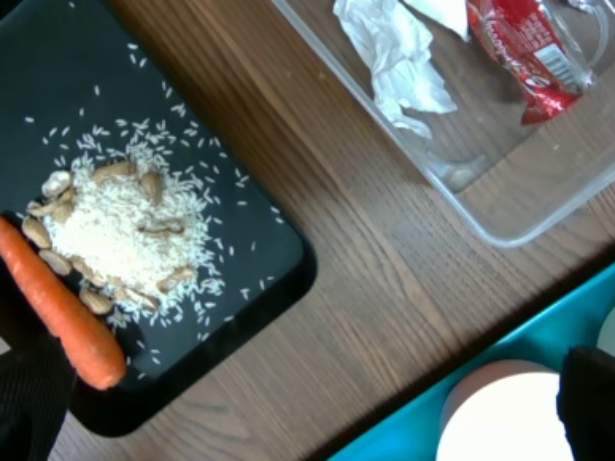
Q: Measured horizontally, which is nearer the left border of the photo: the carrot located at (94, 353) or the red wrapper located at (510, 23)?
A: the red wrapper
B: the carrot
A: B
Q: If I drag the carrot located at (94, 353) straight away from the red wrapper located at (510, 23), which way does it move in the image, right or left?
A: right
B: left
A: B
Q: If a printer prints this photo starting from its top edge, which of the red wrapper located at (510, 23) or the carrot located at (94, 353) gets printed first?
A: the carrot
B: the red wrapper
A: B
